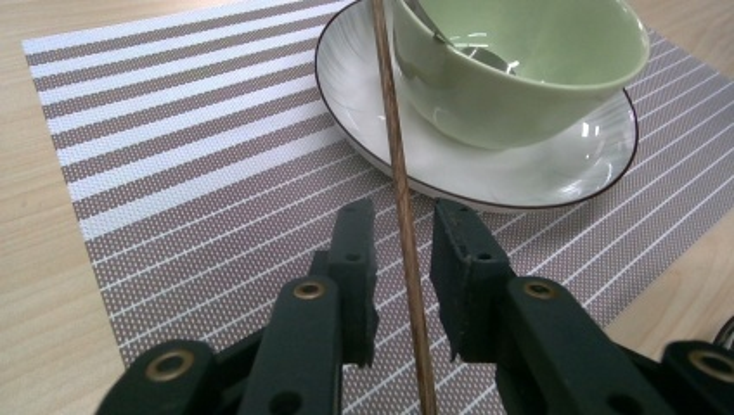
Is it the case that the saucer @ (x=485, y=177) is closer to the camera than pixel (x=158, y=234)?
no

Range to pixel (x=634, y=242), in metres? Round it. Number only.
0.20

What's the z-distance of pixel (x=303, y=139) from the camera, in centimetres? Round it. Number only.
21

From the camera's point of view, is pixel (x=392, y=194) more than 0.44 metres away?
no

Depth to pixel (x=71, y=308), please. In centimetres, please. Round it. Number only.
14

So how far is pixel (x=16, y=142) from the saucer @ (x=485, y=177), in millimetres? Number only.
233

